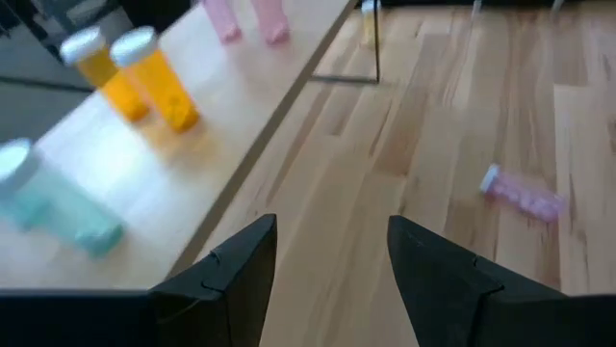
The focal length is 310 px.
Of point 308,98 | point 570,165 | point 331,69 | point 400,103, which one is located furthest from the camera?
point 331,69

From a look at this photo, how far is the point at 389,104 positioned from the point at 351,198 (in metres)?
0.152

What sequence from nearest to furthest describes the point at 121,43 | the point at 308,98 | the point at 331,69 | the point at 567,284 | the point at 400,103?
the point at 121,43
the point at 567,284
the point at 400,103
the point at 308,98
the point at 331,69

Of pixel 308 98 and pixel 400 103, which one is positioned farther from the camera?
pixel 308 98

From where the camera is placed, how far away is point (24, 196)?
0.435 feet

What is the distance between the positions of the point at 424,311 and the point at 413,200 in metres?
0.243

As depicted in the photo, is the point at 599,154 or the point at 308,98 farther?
the point at 308,98

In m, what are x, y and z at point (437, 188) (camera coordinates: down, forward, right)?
(0.013, 0.314, 0.128)

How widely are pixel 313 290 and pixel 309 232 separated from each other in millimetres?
59

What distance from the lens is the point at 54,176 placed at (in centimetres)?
14.1

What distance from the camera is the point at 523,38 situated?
1.417ft

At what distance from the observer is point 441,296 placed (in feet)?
0.242

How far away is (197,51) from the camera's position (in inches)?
11.46

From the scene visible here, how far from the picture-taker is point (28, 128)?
2.393 metres

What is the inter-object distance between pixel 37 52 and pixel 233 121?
180.02 inches

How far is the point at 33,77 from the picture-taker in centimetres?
300.7

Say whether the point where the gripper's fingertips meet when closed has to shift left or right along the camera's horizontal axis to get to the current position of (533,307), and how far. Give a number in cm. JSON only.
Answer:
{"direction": "right", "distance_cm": 2.5}

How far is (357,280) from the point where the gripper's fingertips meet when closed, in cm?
18.4

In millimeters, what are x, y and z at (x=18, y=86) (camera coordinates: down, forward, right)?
(-854, 2943, -2776)

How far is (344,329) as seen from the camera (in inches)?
9.95

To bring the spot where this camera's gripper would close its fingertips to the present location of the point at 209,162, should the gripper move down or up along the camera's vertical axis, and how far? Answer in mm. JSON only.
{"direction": "up", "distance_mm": 27}

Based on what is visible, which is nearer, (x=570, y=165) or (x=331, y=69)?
(x=570, y=165)

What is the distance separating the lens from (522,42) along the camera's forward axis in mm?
426

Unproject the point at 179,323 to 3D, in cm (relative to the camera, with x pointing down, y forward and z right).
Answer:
(1.8, 3.8, -1.6)

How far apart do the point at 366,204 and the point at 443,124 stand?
140mm

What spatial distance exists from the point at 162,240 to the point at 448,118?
0.334m

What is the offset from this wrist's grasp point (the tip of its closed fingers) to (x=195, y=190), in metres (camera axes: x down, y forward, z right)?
(-0.011, 0.069, -0.076)
